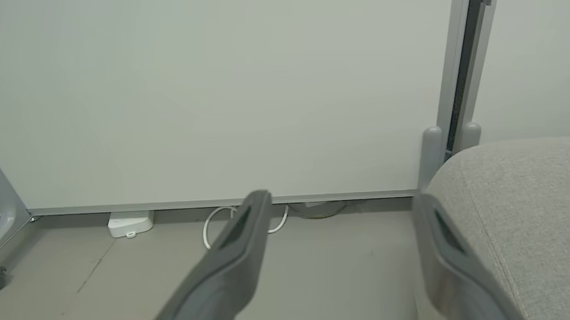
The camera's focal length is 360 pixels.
Find the distance between the spot at (445, 2) and the camera. Answer in a sentence. The spot at (445, 2) appears at a camera distance of 0.58 m.
Find the distance between the spot at (152, 126) and the camera. Answer in a sentence. The spot at (152, 126) appears at a camera distance of 0.77 m.
Find the distance between the spot at (239, 56) and the camera. Answer in a sentence. The spot at (239, 56) appears at a camera distance of 0.67 m.
Find the distance between the spot at (424, 157) and the camera. Answer in a sentence. The spot at (424, 157) appears at a camera distance of 0.74 m.
